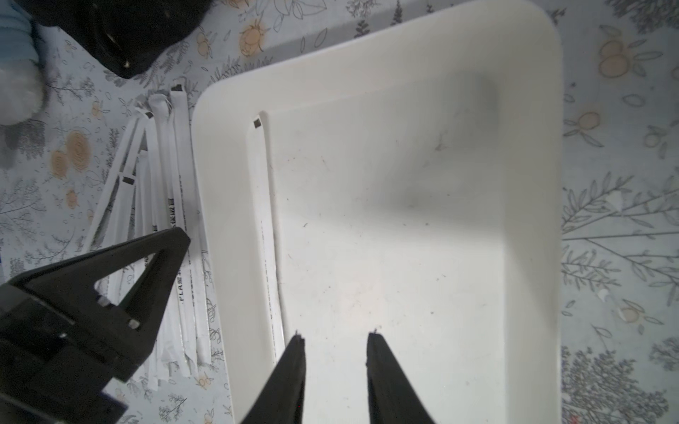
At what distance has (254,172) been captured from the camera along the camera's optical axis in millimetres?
179

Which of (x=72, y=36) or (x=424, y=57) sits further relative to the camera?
(x=72, y=36)

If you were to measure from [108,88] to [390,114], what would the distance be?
10.55 inches

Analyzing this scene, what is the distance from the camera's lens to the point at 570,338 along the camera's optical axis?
134 mm

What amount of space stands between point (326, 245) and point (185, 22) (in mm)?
186

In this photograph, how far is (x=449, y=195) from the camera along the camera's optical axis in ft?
0.46

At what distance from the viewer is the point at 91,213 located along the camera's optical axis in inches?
10.16

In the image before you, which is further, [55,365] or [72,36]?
[72,36]

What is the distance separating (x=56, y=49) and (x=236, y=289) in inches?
12.03

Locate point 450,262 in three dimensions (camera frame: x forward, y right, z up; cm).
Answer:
(14.5, 6.9, -2.9)

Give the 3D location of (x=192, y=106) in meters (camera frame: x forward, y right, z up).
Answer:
(0.197, -0.119, 0.082)

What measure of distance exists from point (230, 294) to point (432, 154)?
15.6cm

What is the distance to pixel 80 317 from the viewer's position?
0.12m

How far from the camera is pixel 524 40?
100 millimetres

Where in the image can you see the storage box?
(533, 183)

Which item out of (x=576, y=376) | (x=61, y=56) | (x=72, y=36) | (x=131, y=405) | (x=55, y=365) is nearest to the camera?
(x=55, y=365)

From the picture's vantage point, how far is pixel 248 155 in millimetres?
179

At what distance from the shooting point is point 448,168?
13.9 cm
